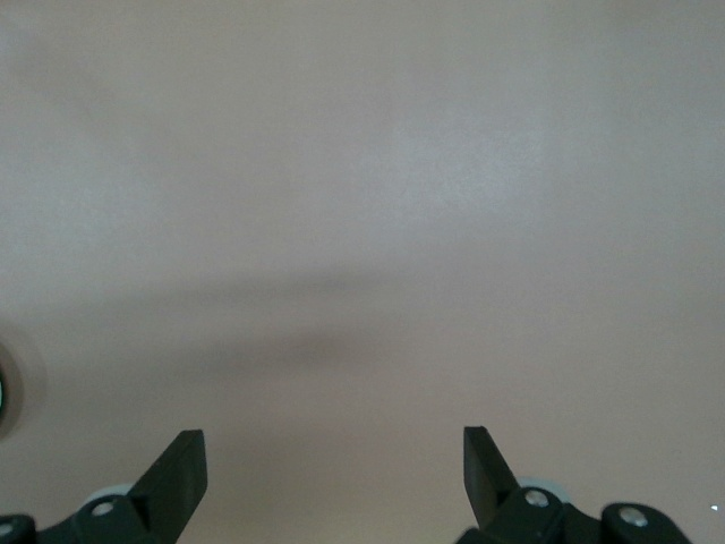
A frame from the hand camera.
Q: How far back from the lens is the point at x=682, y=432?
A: About 61.5 cm
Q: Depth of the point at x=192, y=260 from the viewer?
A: About 61.2 cm
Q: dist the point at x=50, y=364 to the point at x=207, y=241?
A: About 30.3 cm
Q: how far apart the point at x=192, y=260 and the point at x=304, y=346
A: About 19.8 cm
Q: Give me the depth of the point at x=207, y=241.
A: About 60.8 cm
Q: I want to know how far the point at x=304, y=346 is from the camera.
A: About 62.1 cm
